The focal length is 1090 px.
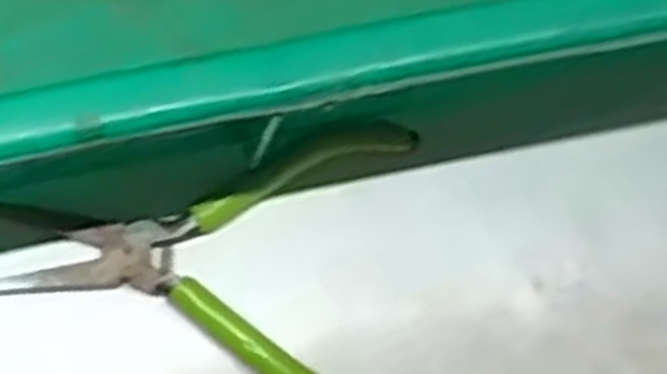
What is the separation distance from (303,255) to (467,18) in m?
0.09

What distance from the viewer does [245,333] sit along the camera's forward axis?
0.923 ft

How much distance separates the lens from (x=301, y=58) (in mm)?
225

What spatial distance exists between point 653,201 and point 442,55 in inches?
4.12

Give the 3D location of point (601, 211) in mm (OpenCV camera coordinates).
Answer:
(73, 7, 310)

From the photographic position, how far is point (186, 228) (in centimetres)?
28.6

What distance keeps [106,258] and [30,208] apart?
0.96 inches

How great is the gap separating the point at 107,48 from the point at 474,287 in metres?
0.12

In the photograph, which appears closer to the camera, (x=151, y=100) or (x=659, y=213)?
(x=151, y=100)

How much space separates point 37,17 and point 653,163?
17.4 cm

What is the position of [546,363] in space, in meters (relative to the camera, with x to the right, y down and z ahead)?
(0.056, 0.047, 0.297)

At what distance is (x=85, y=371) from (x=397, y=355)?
0.275ft

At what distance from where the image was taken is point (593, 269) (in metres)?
0.31

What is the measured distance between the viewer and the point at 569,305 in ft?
0.99

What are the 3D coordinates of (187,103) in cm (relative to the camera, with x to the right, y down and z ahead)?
(-2.9, -1.7, 21.6)

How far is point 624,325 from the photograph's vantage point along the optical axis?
0.30 meters

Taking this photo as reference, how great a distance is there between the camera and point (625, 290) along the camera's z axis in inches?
11.97

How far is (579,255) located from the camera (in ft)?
1.01

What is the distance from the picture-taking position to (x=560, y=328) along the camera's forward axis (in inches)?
11.76
